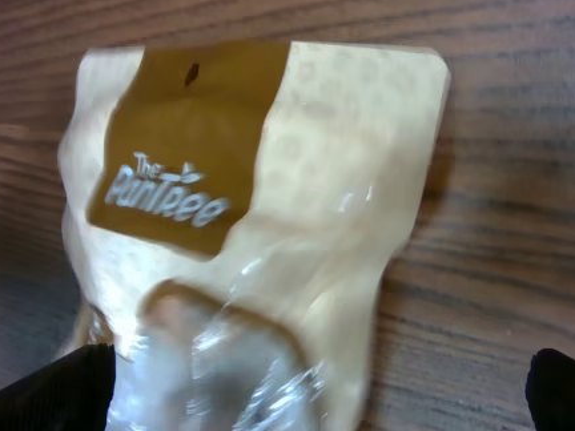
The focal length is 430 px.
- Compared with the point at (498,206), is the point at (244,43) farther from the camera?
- yep
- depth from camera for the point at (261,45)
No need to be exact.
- 14 cm
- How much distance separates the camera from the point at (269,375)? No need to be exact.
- 13 cm
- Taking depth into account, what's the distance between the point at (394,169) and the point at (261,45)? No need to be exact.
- 6 cm
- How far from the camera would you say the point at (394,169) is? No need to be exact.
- 12 cm
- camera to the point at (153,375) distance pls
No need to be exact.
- 14 cm
